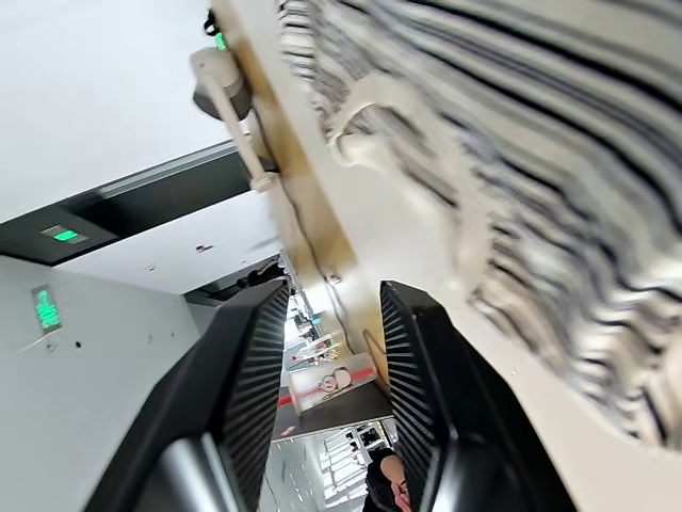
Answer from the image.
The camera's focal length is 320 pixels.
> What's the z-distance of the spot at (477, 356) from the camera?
6.3 cm
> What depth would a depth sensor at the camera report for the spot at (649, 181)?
8.6 cm
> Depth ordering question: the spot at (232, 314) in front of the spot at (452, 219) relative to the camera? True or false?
True
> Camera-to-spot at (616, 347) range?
11.5 cm
